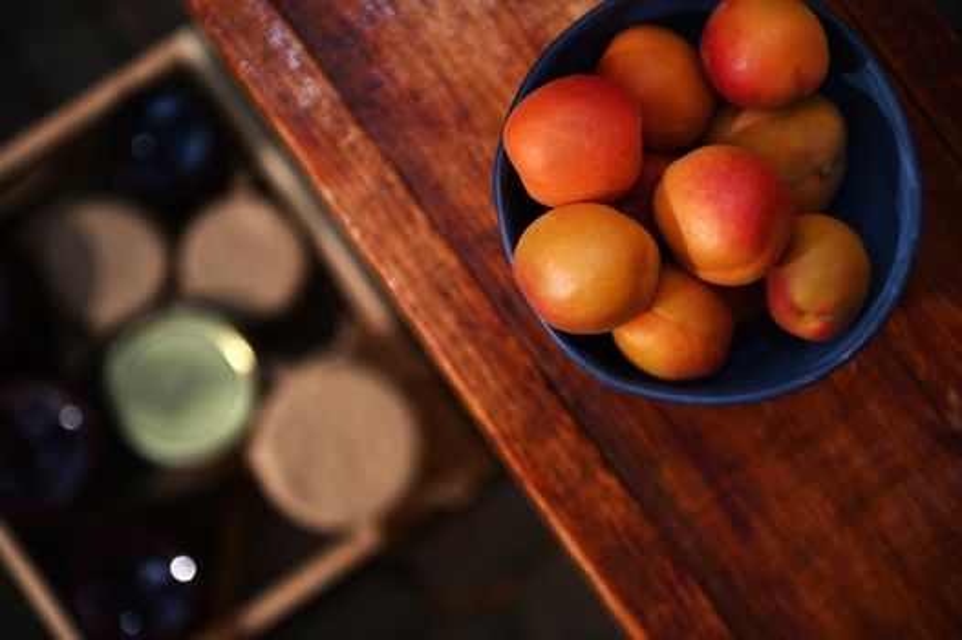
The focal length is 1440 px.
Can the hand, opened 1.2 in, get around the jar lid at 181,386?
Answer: No
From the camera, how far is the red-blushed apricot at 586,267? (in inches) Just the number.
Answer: 18.0
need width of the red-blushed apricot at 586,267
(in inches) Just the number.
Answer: 1.8
